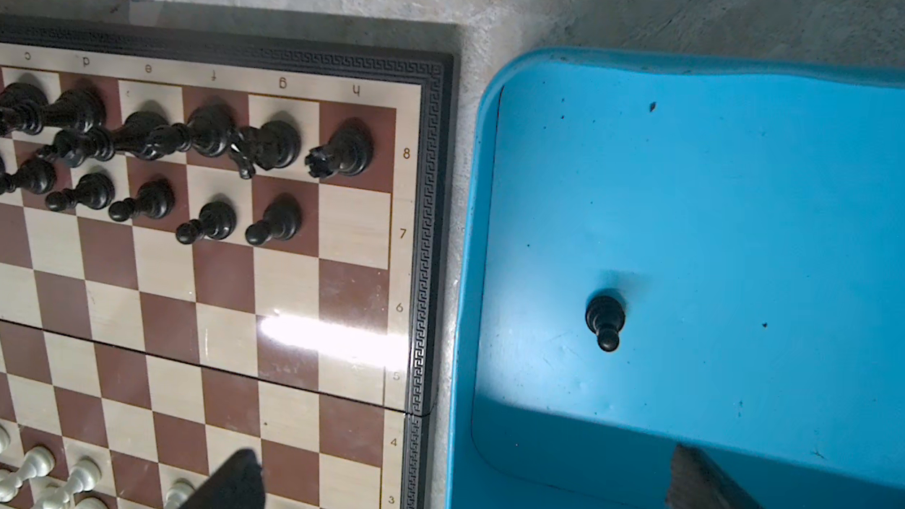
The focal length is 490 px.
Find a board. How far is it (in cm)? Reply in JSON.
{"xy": [143, 353], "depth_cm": 24.1}
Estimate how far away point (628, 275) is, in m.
0.196
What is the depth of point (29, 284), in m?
0.246
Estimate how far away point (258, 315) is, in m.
0.221
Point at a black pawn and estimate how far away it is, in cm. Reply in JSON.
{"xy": [278, 224], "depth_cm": 20.0}
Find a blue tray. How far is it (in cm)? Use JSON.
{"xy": [860, 242], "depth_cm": 17.6}
